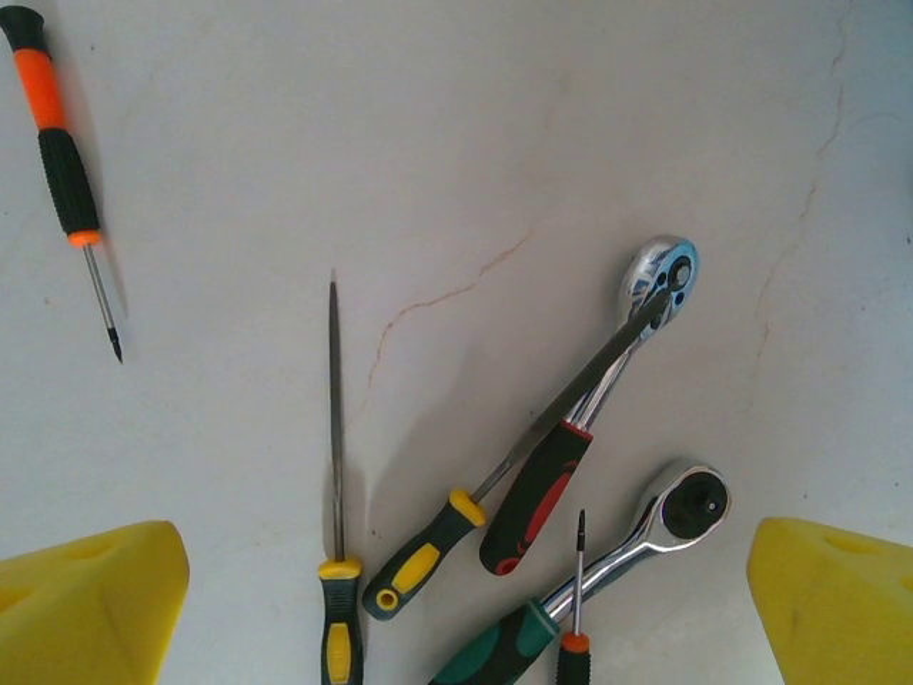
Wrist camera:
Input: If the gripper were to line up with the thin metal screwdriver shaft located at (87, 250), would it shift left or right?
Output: Left.
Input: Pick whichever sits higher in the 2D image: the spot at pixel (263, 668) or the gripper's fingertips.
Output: The gripper's fingertips are higher in the 2D image.
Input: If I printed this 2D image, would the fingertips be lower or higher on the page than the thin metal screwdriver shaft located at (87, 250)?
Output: The fingertips are lower in the 2D image.
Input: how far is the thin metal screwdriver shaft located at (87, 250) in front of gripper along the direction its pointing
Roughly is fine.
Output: About 6 in, forward only.
